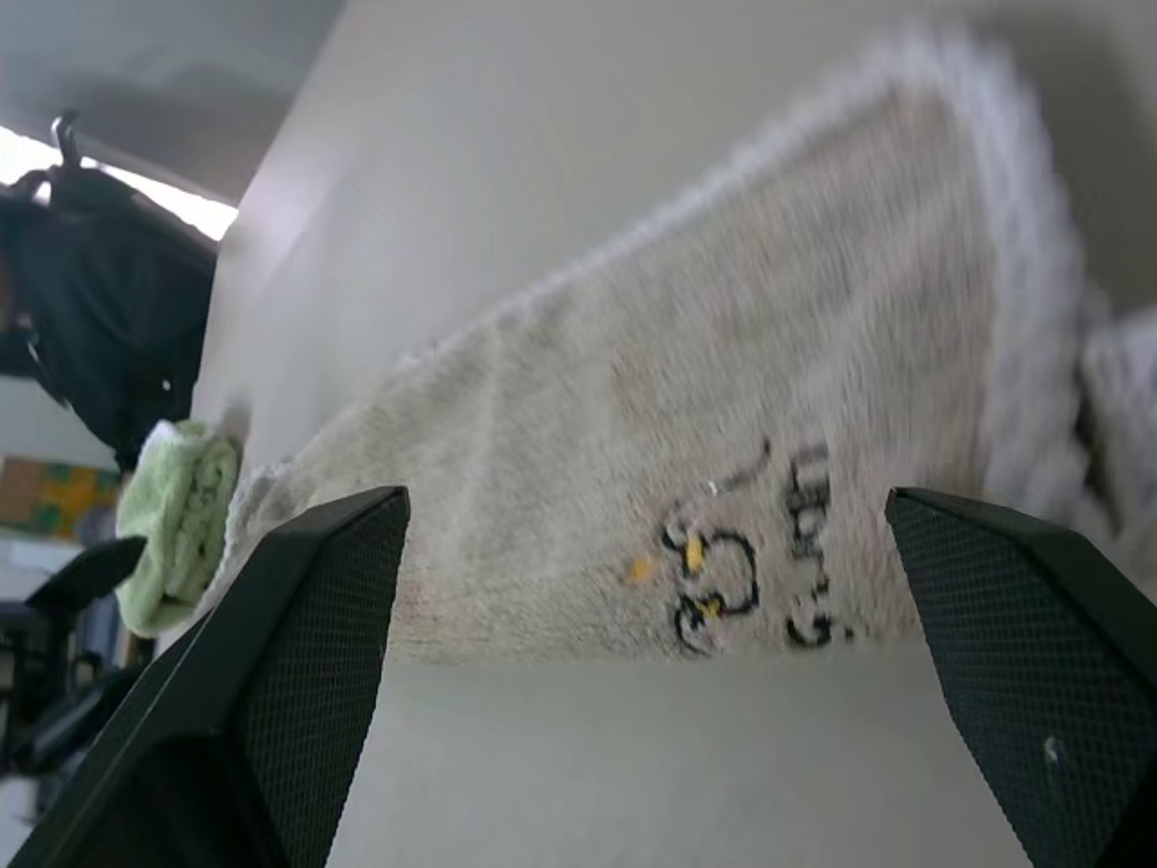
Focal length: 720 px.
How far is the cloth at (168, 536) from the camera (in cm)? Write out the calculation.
Physical size ≈ 16.7 cm
Edge pixels: (150, 635), (191, 422)
Size in pixels = √((191 - 150)² + (635 - 422)²) = 217 px
Depth = focal length · physical size / size in pixels = 720 · 16.7 / 217 = 55.4 cm
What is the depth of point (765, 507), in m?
0.12
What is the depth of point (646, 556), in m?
0.15
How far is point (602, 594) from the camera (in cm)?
16.0
